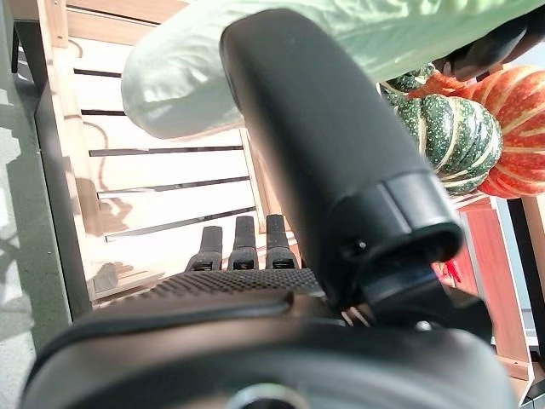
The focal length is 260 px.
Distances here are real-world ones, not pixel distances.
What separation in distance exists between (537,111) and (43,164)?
1.056 m

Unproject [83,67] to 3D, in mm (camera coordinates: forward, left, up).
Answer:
(438, 318, 224)

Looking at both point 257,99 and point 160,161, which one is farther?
point 160,161

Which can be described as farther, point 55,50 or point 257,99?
point 55,50

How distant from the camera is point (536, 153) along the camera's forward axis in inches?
15.68

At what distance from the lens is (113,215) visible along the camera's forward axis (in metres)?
0.419

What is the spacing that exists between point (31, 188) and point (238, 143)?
0.547 meters

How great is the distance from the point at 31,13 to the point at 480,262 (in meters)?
1.041

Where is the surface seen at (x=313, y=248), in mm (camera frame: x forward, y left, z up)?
(62, -11, -12)

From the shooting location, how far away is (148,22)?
0.447 metres

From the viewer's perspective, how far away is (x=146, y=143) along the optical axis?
476 mm

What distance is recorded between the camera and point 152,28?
0.461m

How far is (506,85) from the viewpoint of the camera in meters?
0.428

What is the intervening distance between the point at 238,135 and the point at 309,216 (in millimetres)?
569

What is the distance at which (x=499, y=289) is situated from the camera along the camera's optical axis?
0.578 metres

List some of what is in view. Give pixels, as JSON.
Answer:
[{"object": "cabbage", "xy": [186, 77]}]

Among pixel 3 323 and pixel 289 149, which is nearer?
pixel 289 149

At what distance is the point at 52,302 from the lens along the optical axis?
63.3 centimetres
